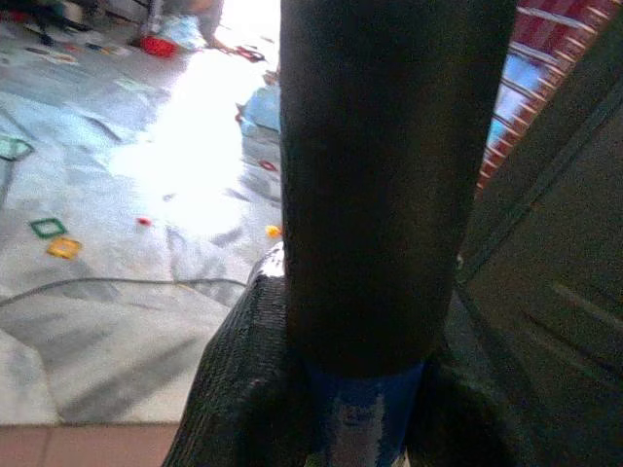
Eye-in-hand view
Tell me how much more distant point [517, 313] is than point [275, 318].
[1] 653mm
[2] 1312mm
Answer: [1]
Tell me how much more distant point [63, 234] is than the blue handle near [354, 418].
[1] 1008mm
[2] 1509mm
Answer: [1]
Tell me how much more distant point [497, 229] is than point [580, 83].
[1] 188mm
[2] 124mm
[3] 283mm
[4] 426mm
Answer: [2]
How far is point [420, 395] from me, looking through this camera?
[1] 63mm
[2] 41mm
Answer: [1]
Tell me how far it is between the blue handle near [354, 418] and point [497, 229].
[1] 336mm
[2] 676mm
[3] 1362mm
Answer: [2]
